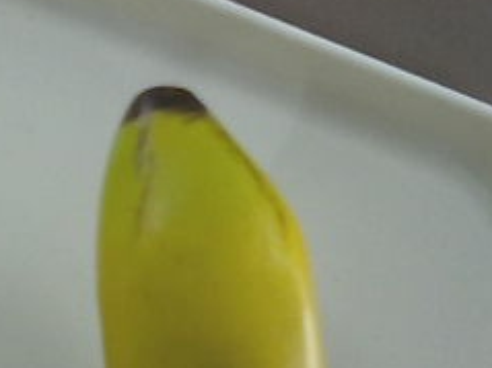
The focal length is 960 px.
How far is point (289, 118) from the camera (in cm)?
19.5
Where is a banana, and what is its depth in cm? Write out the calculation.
Position in the image: (215, 356)
Edge pixels: (103, 345), (318, 325)
Span in the image = √((318 − 103)² + (345 − 325)²) = 216 px
True span ≈ 2.9 cm
Distance = focal length × true span ÷ span in the image = 960 × 2.9 ÷ 216 = 12.9 cm
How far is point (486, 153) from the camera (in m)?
0.20
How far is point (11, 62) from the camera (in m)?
0.19
